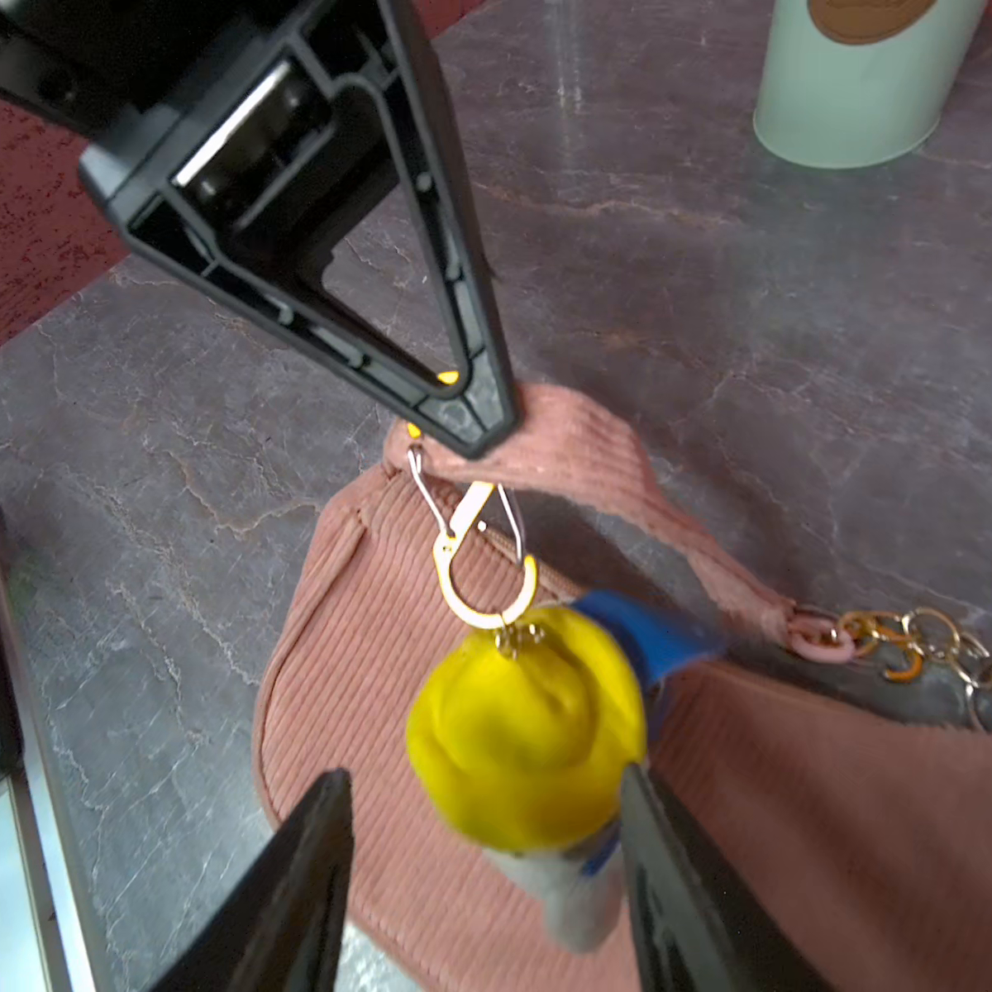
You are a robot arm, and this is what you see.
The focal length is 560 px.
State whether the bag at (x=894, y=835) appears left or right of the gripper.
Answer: Right.
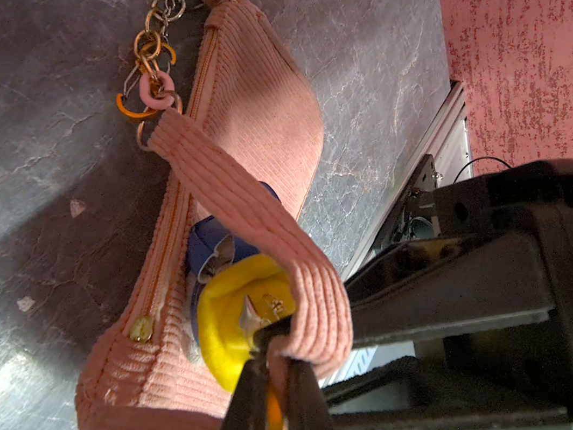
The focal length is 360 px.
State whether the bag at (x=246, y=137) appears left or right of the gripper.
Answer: Left.
